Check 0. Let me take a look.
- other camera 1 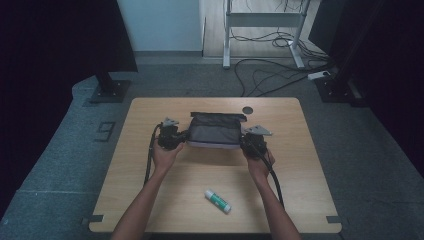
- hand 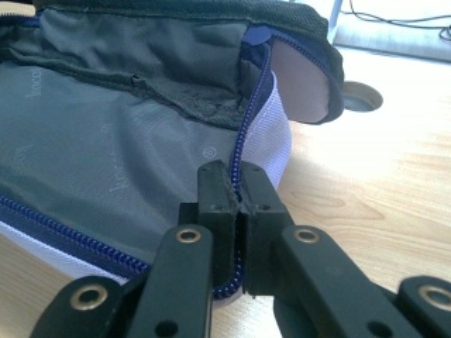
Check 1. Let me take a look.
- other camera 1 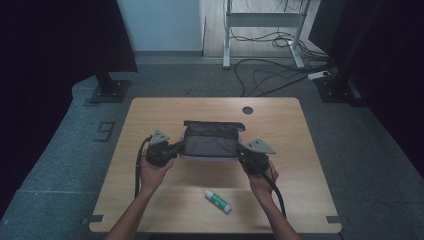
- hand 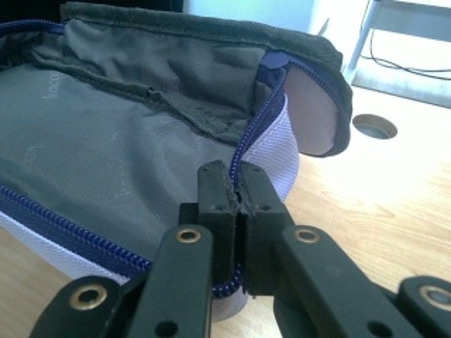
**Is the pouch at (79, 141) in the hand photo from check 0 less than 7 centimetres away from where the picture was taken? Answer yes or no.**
no

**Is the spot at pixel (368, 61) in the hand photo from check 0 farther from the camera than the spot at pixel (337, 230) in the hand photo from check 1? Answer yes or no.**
yes

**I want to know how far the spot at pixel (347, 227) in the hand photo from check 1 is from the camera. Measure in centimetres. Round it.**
around 26 centimetres

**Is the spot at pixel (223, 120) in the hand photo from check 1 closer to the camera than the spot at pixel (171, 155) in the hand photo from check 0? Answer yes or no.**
no

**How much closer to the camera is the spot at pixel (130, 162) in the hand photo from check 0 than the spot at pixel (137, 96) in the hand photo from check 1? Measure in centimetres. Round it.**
4 centimetres

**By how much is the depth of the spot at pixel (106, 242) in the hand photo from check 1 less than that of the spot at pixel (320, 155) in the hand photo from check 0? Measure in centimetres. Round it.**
16 centimetres

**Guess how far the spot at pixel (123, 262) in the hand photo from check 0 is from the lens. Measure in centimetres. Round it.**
around 9 centimetres

